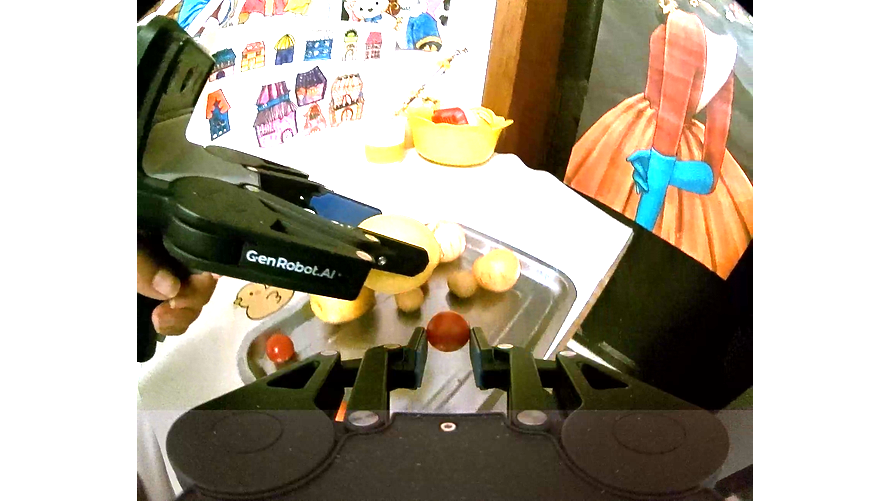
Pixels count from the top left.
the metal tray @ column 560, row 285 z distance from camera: 30 centimeters.
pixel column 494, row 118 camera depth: 57 centimeters.
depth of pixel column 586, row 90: 60 centimeters.
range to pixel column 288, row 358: 21 centimeters.
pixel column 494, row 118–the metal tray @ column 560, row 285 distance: 44 centimeters.
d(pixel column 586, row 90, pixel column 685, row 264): 56 centimeters.
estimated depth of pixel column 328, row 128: 45 centimeters.
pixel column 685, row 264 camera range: 62 centimeters.
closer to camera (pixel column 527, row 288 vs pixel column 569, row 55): Pixel column 527, row 288.
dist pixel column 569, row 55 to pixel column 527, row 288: 70 centimeters.
